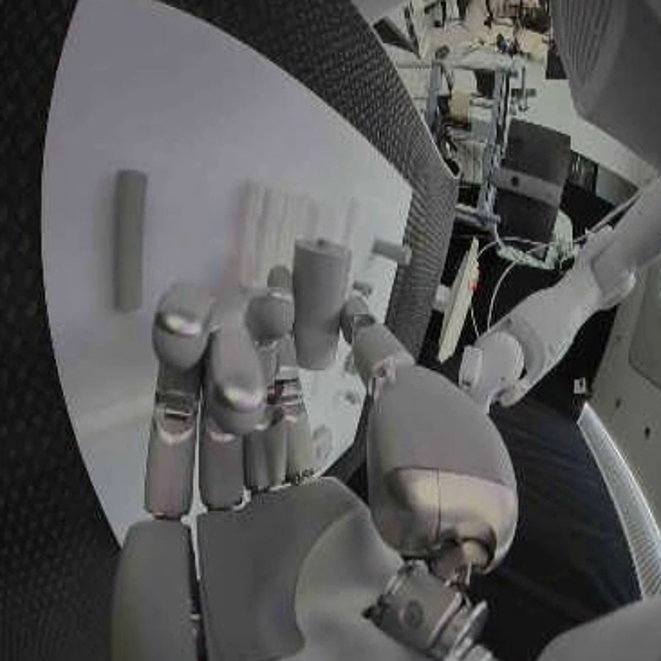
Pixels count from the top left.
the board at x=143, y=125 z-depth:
3.0 inches
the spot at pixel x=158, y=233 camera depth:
4.0 inches
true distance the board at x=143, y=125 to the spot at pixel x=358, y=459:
24.0 inches
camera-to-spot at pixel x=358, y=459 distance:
22.1 inches
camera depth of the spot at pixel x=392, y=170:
10.6 inches
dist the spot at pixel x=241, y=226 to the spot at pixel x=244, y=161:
1.3 inches
